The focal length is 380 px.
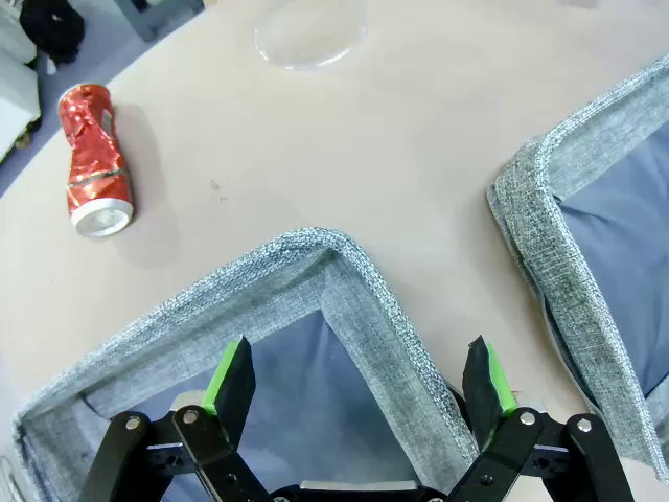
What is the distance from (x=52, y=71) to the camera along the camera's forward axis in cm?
135.7

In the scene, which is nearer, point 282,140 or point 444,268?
point 444,268

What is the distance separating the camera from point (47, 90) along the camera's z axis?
52.85 inches

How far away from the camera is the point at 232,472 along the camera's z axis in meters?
0.075

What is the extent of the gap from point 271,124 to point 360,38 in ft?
0.318

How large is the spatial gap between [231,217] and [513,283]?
7.61 inches

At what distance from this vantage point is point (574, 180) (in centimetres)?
21.4

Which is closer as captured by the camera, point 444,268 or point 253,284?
point 253,284

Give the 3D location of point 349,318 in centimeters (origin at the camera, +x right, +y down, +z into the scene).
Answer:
(0.6, 3.7, 22.4)

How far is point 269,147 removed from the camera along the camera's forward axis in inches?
10.15

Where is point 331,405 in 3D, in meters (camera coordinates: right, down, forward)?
(-0.005, 0.094, 0.226)

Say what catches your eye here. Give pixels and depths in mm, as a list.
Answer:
- crushed red can (94,163): 235 mm

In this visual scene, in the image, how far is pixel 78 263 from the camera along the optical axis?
10.83 inches

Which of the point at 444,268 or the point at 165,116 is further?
the point at 165,116

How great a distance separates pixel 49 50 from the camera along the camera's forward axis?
4.058 feet

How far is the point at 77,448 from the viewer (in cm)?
22.7

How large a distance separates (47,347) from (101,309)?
91 mm

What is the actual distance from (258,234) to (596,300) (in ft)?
0.669
